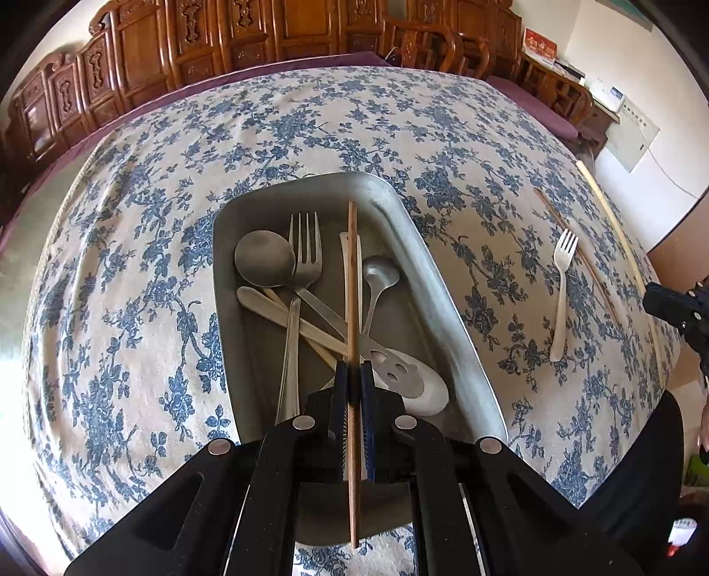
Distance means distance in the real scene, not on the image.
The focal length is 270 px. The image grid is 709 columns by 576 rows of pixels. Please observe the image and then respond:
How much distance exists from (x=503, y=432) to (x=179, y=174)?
1.258ft

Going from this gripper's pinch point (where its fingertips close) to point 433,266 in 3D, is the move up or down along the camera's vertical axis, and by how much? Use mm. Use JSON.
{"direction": "up", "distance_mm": 54}

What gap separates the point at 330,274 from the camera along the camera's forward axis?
20.1 cm

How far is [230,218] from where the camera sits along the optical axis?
166 millimetres

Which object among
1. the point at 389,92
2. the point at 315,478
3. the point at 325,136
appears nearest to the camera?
the point at 315,478

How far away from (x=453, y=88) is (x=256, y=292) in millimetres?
586

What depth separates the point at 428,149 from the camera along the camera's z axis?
0.950 ft

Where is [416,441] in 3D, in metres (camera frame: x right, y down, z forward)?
(0.018, 0.041, 0.070)

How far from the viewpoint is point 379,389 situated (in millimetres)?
99

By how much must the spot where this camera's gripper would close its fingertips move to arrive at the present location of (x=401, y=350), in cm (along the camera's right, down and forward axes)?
(3.2, -0.2, 5.0)

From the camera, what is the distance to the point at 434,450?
66 millimetres

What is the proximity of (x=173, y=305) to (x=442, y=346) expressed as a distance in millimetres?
203

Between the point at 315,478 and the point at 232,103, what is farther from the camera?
the point at 232,103

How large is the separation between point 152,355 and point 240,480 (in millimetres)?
161

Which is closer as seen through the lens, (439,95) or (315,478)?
(315,478)

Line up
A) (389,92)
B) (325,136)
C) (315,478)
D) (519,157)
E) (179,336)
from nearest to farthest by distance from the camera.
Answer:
(315,478) → (179,336) → (325,136) → (519,157) → (389,92)

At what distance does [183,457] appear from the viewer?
0.14 metres

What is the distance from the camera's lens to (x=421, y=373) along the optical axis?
146mm

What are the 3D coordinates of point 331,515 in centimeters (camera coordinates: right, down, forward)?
(-1.4, 13.1, 12.8)

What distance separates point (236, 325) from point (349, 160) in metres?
0.21

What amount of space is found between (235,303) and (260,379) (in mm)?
52

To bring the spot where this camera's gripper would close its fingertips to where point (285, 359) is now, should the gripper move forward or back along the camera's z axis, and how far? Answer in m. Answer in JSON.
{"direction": "forward", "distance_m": 0.025}

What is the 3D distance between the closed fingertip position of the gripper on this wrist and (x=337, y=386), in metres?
0.03

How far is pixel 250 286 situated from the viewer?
0.613ft

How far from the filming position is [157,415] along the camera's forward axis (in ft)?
0.48

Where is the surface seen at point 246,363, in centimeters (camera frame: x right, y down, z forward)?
(-6.4, 3.7, 15.1)

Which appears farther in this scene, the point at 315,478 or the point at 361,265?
the point at 361,265
